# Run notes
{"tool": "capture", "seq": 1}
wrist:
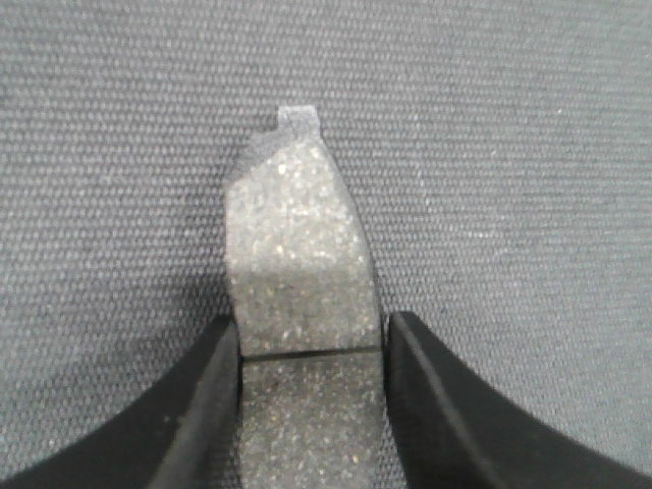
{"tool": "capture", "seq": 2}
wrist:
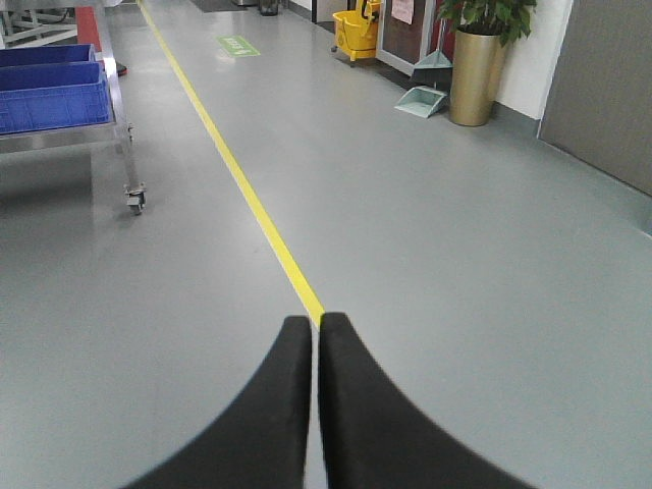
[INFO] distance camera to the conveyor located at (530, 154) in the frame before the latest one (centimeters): 14.8
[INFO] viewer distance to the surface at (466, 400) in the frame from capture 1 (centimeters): 7.9
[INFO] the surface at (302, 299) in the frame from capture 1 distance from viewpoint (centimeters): 10.4
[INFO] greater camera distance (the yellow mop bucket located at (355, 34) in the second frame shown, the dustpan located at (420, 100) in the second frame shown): yellow mop bucket
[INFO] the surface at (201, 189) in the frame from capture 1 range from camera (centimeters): 12.6
